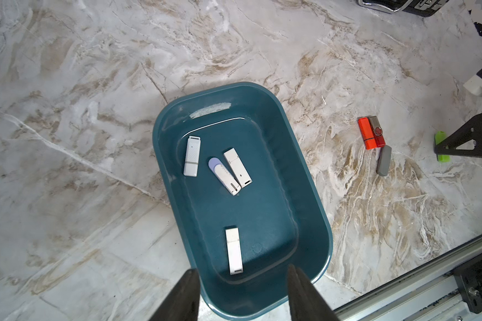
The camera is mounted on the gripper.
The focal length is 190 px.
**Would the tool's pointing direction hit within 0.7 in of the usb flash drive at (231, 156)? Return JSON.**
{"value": false}

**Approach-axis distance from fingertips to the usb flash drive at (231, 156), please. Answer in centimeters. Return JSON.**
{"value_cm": 19.2}

